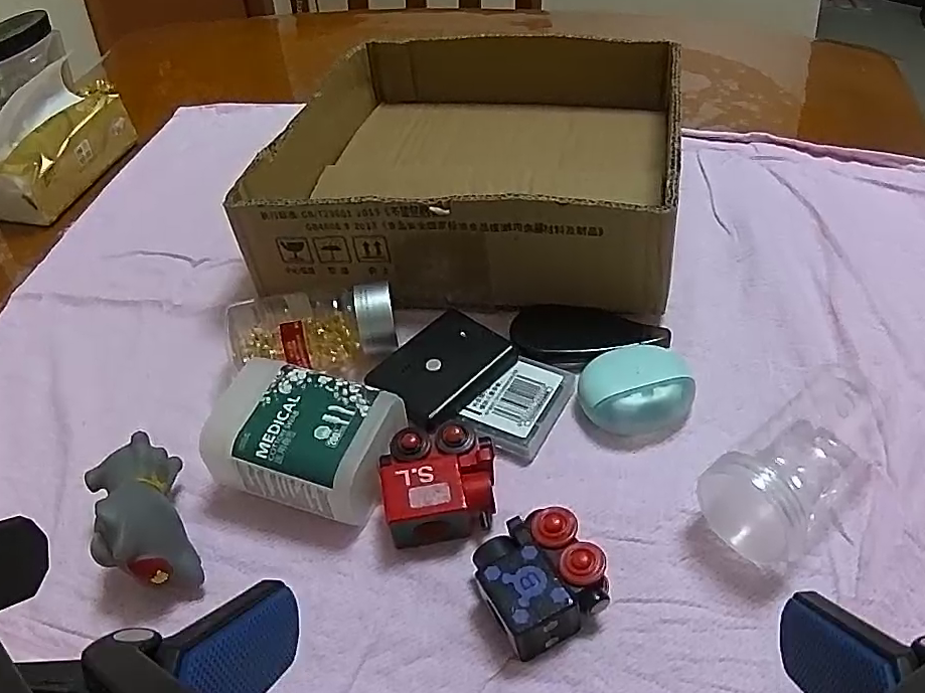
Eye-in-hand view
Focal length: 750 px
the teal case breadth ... 5.9 centimetres
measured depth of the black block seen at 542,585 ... 28.8 centimetres
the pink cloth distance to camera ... 42.3 centimetres
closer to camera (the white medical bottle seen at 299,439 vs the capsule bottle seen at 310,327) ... The white medical bottle
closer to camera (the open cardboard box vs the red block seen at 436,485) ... The red block
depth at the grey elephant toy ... 28.8 centimetres
